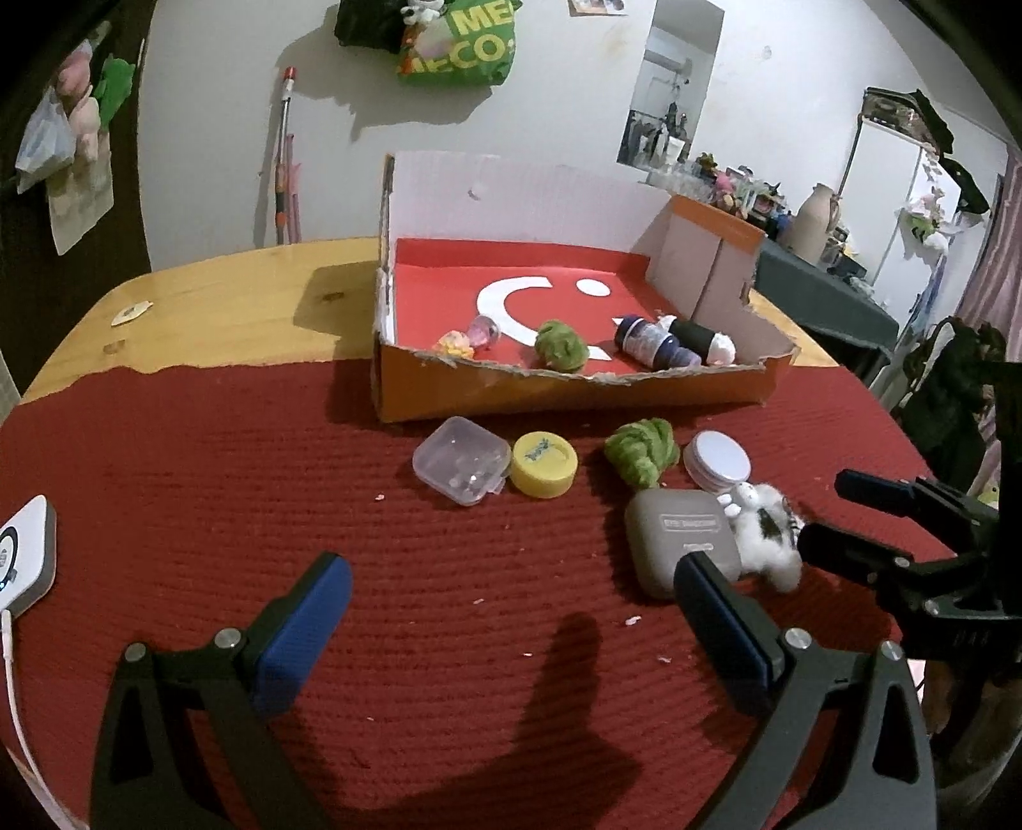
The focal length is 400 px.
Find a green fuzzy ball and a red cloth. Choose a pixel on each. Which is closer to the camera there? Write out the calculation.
Green fuzzy ball: at (640, 451), depth ≈ 17.3 cm
Red cloth: at (193, 488), depth ≈ 14.1 cm
Depths: 14.1 < 17.3
Answer: red cloth
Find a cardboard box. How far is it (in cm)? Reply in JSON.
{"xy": [694, 251], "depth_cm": 30.7}
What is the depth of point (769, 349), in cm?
25.6
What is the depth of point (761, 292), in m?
0.879
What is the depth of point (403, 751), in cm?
9.3
